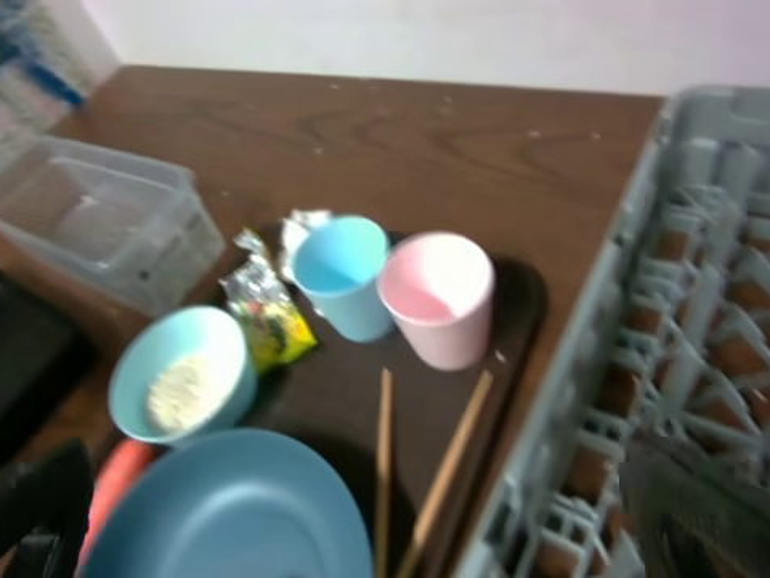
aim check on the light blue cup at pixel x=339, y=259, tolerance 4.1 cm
nope
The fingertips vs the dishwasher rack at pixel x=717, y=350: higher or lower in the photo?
lower
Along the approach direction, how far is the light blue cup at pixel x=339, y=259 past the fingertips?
318 mm
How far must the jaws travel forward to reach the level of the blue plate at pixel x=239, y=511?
198 mm
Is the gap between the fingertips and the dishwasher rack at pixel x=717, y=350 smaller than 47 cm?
yep
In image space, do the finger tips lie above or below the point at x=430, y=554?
above
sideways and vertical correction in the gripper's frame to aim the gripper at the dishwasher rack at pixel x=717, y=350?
right by 237 mm, down by 110 mm
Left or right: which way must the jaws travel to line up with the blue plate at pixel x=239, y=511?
left
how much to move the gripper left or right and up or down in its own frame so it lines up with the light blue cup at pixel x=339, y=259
left by 17 mm, down by 83 mm
